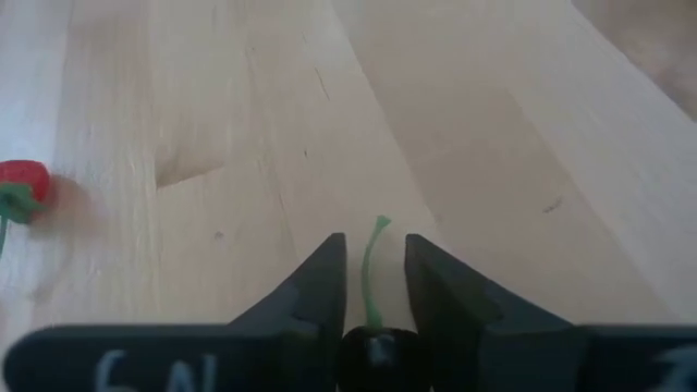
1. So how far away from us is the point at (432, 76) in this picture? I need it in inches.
Around 5.4in
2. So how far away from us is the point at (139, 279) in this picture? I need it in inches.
Around 4.3in
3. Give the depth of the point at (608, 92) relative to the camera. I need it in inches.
Around 5.0in
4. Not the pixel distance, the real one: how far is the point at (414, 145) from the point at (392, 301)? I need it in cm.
Around 5.4cm
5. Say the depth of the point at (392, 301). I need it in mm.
Around 101mm
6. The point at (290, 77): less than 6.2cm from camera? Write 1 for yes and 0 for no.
0
